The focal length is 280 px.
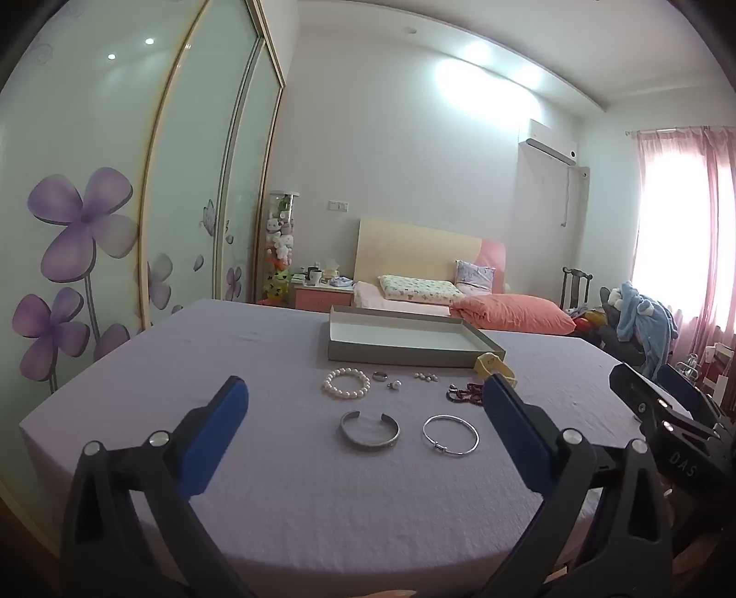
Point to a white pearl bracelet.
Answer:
[346,383]

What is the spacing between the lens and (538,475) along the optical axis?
0.061 meters

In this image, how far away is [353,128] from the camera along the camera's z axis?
224.2cm

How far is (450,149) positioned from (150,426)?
2885 mm

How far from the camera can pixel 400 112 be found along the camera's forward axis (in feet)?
7.354

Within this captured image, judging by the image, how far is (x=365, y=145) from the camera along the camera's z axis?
7.529ft

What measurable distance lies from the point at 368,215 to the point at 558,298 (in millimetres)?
2478

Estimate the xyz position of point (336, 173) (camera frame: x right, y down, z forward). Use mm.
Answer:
(-276, -1132, 2334)

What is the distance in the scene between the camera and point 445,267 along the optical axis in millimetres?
2563

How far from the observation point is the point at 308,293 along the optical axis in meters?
2.196

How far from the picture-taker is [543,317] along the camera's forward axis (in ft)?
4.708

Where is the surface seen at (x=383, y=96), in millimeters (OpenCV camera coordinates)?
(160, -1941, 2181)

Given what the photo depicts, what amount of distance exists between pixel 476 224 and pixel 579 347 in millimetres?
2165

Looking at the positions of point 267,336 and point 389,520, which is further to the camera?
point 267,336

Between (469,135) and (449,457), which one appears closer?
(449,457)

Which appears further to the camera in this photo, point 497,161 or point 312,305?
point 497,161

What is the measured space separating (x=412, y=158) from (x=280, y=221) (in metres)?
1.325

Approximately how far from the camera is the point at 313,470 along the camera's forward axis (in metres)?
0.225
